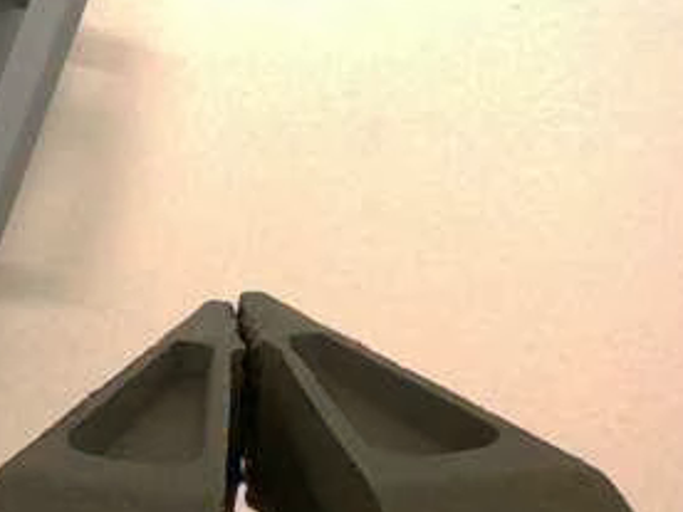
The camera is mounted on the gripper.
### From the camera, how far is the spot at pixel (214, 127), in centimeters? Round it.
45 cm

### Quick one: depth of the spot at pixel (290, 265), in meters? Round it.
0.43 m

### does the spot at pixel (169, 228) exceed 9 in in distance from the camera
yes

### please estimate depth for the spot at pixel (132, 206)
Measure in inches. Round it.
17 in

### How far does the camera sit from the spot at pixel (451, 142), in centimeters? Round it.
45 cm

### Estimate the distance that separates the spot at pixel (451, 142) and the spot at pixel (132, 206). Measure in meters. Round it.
0.14 m

